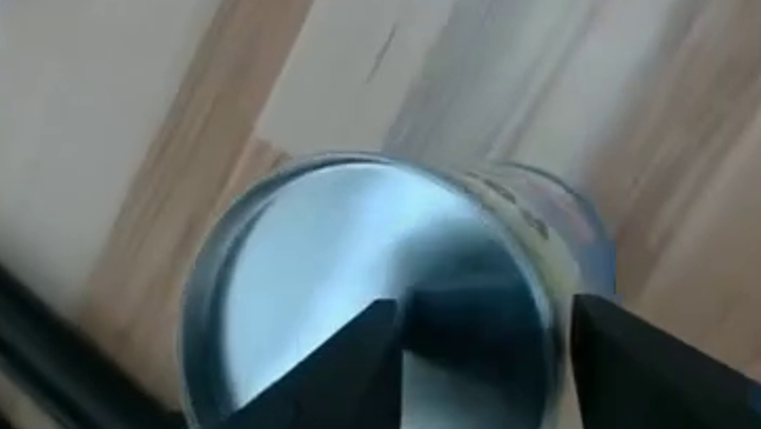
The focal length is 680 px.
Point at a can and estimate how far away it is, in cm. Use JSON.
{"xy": [478, 244], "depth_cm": 10.7}
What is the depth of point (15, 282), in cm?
27.2
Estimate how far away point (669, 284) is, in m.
0.19
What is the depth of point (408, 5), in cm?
21.1
